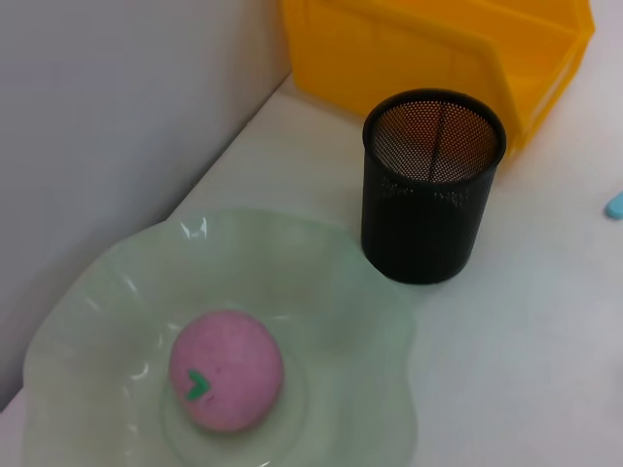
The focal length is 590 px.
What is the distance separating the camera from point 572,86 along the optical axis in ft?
1.729

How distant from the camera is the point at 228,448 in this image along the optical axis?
13.81 inches

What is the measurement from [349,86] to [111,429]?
317mm

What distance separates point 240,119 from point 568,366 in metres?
0.319

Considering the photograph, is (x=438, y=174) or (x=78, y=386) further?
(x=438, y=174)

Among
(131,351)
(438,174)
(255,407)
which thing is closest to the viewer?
(255,407)

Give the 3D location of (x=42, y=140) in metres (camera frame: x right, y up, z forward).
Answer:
(-0.145, 0.053, 0.330)

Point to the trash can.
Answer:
(423, 224)

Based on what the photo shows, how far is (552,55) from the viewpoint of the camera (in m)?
0.493

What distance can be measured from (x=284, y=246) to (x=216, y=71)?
157 millimetres

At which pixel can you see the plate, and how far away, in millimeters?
[88, 321], 358 millimeters

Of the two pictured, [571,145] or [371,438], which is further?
[571,145]

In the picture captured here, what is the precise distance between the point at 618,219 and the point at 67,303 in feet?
1.252

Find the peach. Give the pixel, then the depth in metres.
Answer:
(226,371), 0.322 metres

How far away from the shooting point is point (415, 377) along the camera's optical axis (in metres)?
0.372

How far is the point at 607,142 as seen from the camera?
0.484 metres

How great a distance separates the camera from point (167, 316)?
0.392m

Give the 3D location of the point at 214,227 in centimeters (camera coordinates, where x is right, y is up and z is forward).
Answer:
(-5.9, 0.6, 38.8)

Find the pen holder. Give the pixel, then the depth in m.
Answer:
(431, 185), 0.329 m

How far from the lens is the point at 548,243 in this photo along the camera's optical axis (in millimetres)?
428

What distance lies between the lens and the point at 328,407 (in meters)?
0.361
